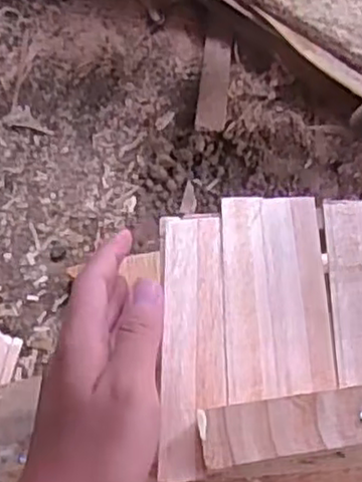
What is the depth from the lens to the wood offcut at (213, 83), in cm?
65.1
